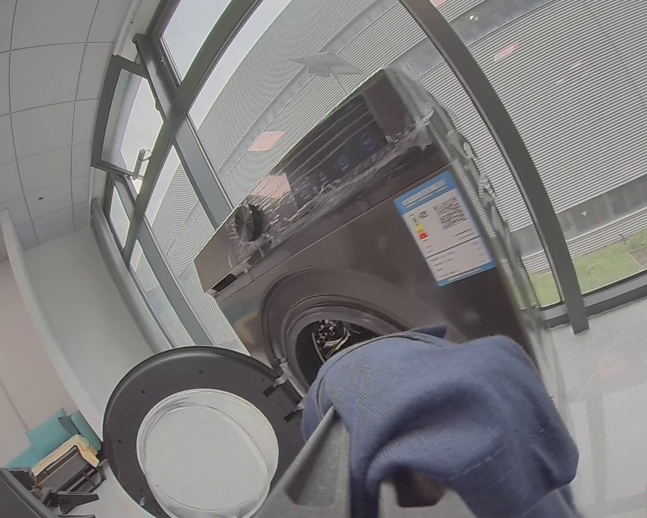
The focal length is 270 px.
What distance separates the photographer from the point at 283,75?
1121 mm

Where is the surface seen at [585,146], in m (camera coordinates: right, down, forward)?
(0.870, -0.391, 0.592)

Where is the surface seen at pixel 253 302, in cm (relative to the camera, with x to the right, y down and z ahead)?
(-13.9, 8.5, 51.8)

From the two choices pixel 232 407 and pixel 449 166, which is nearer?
pixel 449 166

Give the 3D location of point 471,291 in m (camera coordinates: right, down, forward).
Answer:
(0.160, 0.035, 0.259)

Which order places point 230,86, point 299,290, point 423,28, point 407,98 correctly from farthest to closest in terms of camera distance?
point 230,86
point 423,28
point 299,290
point 407,98

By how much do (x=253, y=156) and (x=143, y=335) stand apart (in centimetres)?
340.4

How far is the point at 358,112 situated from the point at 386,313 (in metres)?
0.251

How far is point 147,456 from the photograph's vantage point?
0.409m

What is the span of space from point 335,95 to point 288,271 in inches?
36.79

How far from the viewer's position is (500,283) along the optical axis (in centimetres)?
23.8

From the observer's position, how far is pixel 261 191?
392mm

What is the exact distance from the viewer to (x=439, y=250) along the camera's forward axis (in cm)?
26.5

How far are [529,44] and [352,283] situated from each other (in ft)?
3.342

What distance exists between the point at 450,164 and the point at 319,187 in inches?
5.99

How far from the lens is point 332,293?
39.5cm

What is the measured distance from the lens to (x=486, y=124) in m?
0.676

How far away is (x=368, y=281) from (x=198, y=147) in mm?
1745

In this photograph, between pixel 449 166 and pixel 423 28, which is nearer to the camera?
pixel 449 166

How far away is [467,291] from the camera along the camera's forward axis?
26.1cm

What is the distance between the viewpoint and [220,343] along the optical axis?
2.583 meters

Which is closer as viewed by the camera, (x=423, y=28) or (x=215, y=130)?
(x=423, y=28)

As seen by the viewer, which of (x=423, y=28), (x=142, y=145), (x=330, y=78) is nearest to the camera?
(x=423, y=28)
